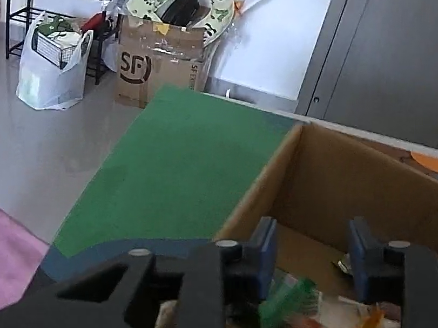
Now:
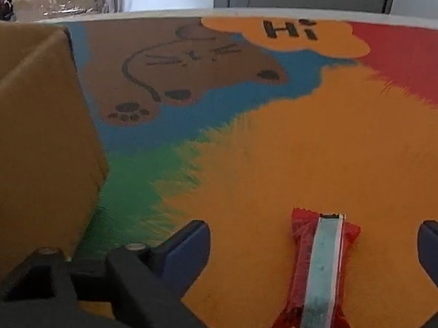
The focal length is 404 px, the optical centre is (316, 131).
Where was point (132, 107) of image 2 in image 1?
hidden
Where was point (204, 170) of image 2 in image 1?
out of view
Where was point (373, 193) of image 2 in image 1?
out of view
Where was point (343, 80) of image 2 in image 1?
out of view
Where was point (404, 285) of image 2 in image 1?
out of view
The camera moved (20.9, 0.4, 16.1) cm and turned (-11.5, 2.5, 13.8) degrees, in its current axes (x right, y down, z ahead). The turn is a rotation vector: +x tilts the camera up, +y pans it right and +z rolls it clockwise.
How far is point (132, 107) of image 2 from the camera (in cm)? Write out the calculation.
Same point in image 1: hidden, so can't triangulate
Estimated depth ~ 25.7 cm
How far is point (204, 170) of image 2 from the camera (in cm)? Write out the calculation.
Same point in image 1: out of view, so can't triangulate
Estimated depth ~ 22.1 cm
